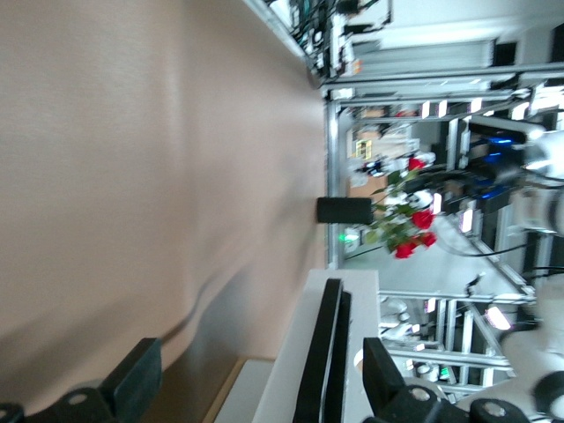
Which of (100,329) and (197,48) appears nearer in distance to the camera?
(100,329)

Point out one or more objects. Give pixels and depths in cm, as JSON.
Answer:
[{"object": "handle", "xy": [322, 353], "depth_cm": 22.5}]

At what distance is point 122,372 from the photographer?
11.9 cm

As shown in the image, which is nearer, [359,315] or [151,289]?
[151,289]

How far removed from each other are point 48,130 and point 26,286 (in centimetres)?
8.6

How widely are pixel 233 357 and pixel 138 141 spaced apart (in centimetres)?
32.5

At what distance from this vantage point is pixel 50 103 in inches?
7.52

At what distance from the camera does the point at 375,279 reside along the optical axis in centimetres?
39.4

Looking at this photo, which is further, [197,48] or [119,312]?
[197,48]

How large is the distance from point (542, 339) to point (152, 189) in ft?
2.094

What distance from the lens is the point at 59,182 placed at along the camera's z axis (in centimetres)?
19.8

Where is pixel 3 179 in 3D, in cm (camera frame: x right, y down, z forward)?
(-13.9, -1.8, 16.8)

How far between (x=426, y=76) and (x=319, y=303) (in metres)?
1.215

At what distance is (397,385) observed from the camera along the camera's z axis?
0.113 m

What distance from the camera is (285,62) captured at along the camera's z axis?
73.9 centimetres

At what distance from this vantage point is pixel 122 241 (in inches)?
9.80

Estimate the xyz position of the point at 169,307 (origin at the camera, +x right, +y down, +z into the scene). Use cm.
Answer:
(-10.5, 8.4, 31.1)

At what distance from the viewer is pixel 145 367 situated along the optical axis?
0.133 metres
